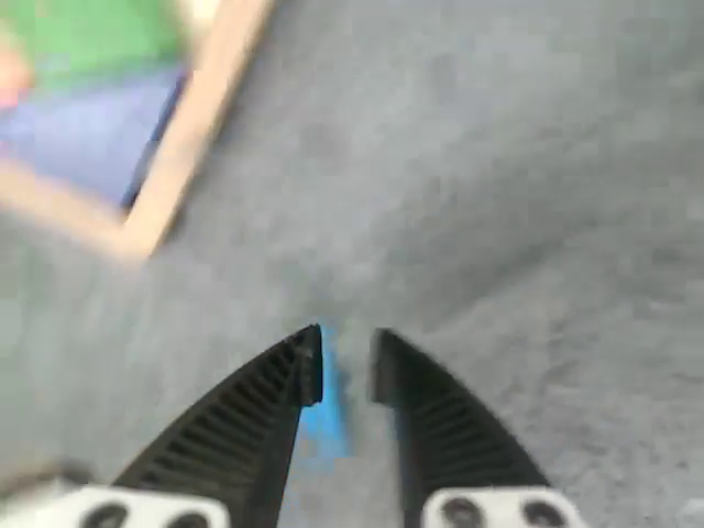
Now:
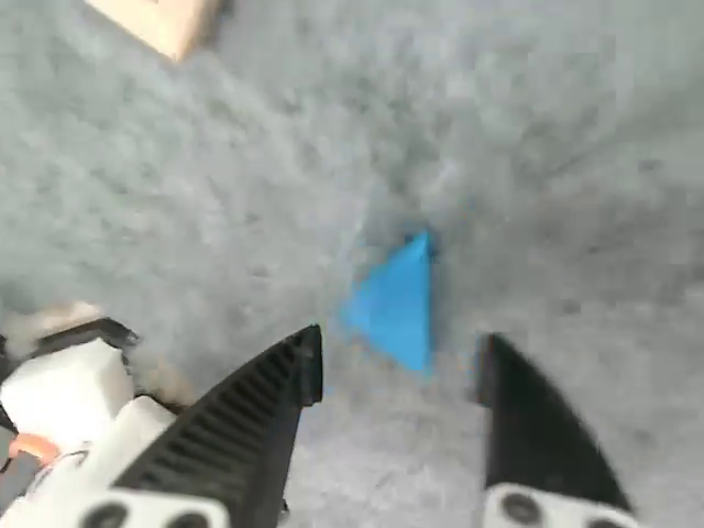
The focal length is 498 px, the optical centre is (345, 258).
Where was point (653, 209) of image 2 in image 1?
[517, 328]
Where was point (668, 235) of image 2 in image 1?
[531, 345]
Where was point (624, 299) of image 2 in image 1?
[514, 395]
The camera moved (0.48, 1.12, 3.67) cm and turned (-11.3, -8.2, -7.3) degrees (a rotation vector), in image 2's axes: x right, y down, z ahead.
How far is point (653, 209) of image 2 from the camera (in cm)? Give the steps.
Same point in image 1: (517, 328)
Lens distortion: small
With the camera's turn undone = (517, 328) rotated by (11.3, 8.2, 7.3) degrees = (594, 258)
Shift in x = 594 - 653 = -59 px
Pixels from centre = 594 - 345 = 249 px
Depth = (focal length * move right - pixels from centre * move ahead) / shift = (498 * 0.48 - 249 * 3.67) / (-59) = (239.04 - 913.83) / (-59) = -674.79 / (-59) = 11.4 cm
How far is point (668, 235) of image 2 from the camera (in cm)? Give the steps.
Same point in image 1: (531, 345)
Lens distortion: small
With the camera's turn undone = (531, 345) rotated by (11.3, 8.2, 7.3) degrees = (605, 277)
Shift in x = 605 - 668 = -63 px
Pixels from centre = 605 - 345 = 260 px
Depth = (focal length * move right - pixels from centre * move ahead) / shift = (498 * 0.48 - 260 * 3.67) / (-63) = (239.04 - 954.2) / (-63) = -715.16 / (-63) = 11.4 cm
